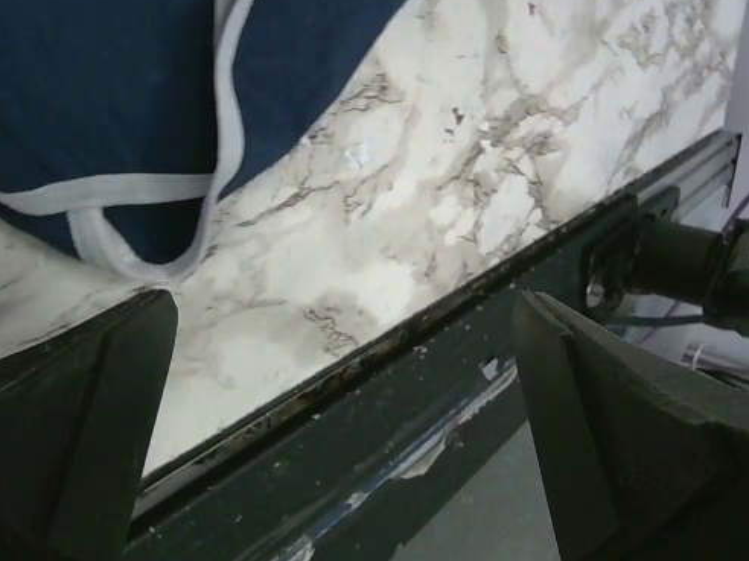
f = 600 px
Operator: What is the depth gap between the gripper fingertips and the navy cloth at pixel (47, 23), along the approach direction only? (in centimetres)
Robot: That'd be 4.0 cm.
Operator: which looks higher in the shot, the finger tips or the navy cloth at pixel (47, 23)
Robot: In the shot, the navy cloth at pixel (47, 23) appears higher than the finger tips.
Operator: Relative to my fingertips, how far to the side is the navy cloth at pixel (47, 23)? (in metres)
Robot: Approximately 0.066 m left.
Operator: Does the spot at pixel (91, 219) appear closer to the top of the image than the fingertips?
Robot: Yes.
